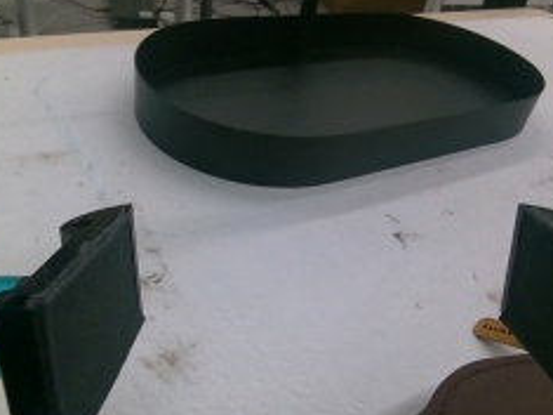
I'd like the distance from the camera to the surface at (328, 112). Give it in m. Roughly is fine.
0.34 meters
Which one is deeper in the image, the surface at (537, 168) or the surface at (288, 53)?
the surface at (288, 53)
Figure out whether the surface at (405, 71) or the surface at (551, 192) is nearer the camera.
the surface at (551, 192)
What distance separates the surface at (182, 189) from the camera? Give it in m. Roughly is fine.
0.25 meters
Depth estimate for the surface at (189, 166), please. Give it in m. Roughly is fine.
0.27 meters
